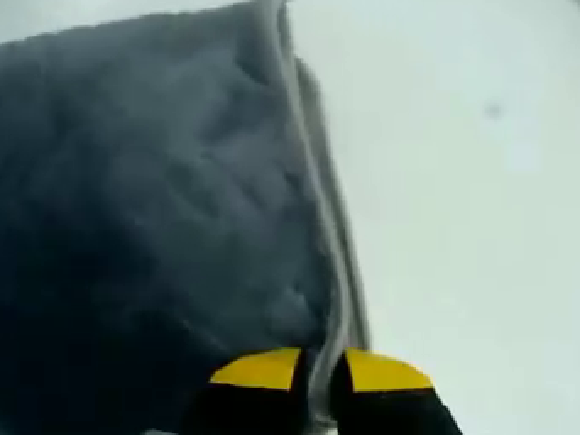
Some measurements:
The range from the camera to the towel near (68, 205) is 112 millimetres.
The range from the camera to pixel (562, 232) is 174 millimetres.
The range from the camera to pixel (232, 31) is 145 millimetres.
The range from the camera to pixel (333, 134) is 169 millimetres.
